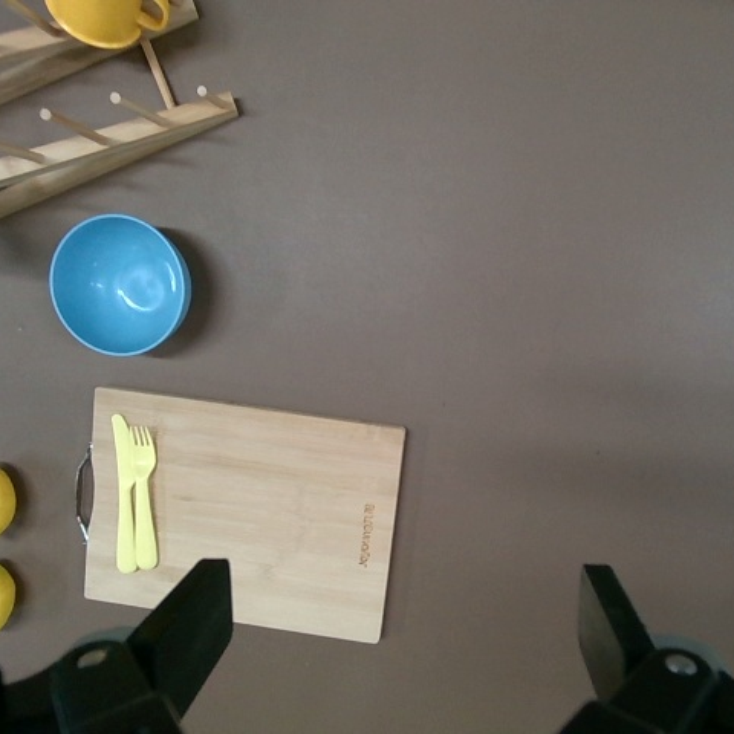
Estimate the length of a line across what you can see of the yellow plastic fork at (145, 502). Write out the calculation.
Actual size ~ 15.4 cm
Endpoints: (143, 427), (147, 569)
Size in the image = sqrt((147 - 143)**2 + (569 - 427)**2) = 142 px
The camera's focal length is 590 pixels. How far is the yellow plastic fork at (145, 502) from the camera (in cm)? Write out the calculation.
Distance = focal length * actual size / size in the image = 590 * 15.4 / 142 = 64.0 cm
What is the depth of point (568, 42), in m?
0.572
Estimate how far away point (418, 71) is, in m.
0.581
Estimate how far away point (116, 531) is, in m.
0.635
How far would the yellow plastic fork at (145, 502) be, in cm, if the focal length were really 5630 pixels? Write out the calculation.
Distance = focal length * actual size / size in the image = 5630 * 15.4 / 142 = 610.6 cm
